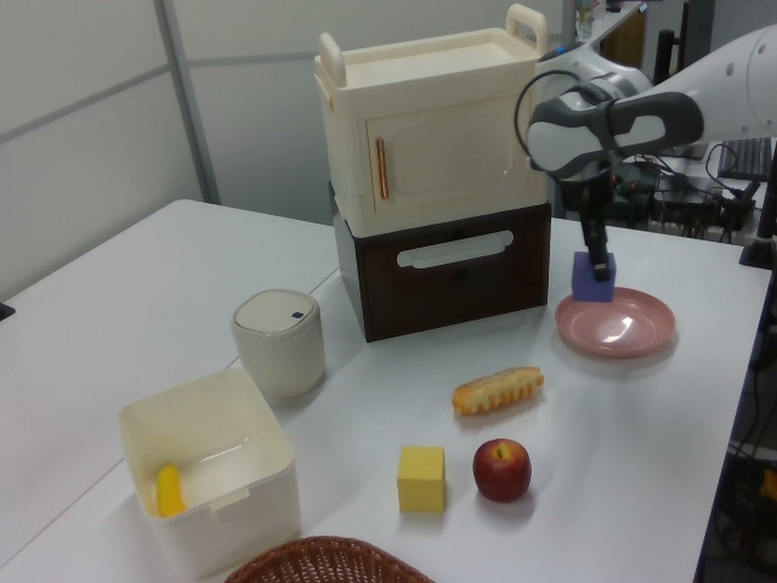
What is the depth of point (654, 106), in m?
0.79
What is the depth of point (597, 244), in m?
1.10
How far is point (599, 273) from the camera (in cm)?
114.8
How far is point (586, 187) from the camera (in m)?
1.09
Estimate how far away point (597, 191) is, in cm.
108.3
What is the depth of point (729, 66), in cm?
74.2
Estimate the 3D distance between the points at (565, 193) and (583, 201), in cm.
3.0
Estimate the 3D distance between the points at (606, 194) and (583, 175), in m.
0.06
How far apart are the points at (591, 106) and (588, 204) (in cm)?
20.5
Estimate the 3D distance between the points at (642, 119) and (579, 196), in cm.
28.4
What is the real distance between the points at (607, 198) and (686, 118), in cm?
32.7
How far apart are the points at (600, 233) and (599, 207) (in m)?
0.04
